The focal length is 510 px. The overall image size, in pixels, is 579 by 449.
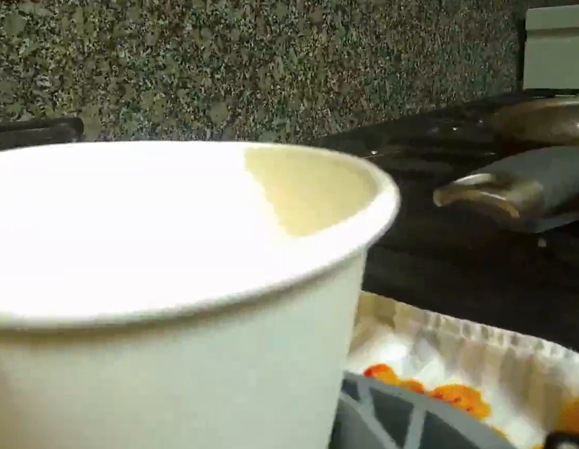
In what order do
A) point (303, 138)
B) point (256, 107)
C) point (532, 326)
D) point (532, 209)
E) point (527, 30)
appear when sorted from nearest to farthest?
point (532, 209), point (532, 326), point (256, 107), point (303, 138), point (527, 30)

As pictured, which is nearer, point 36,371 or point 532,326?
point 36,371

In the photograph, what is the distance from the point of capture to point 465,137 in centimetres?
57.9

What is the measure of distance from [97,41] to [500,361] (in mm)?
466

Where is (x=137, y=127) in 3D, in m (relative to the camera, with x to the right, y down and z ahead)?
(-0.160, -0.108, 0.543)

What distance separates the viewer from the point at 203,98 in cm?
60.0

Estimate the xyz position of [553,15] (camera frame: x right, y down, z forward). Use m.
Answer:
(0.547, -0.418, 1.072)

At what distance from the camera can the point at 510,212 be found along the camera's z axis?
0.150 m

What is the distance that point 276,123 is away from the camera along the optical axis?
2.259ft

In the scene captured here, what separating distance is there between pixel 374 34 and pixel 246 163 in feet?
2.474

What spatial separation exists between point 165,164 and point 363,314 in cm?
16.2

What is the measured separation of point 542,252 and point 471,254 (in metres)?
0.037

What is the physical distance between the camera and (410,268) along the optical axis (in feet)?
0.937

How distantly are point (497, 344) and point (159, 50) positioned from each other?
471mm

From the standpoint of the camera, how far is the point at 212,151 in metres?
0.113

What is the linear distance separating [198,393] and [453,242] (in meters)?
0.267

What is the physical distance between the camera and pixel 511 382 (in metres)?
0.194

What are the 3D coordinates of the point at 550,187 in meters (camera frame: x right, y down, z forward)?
(0.080, -0.011, 0.165)

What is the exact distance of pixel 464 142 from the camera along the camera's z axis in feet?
1.822

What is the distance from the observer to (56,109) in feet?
1.555

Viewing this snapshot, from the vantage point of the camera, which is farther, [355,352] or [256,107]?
[256,107]

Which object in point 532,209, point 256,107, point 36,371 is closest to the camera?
point 36,371

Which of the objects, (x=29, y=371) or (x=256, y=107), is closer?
(x=29, y=371)
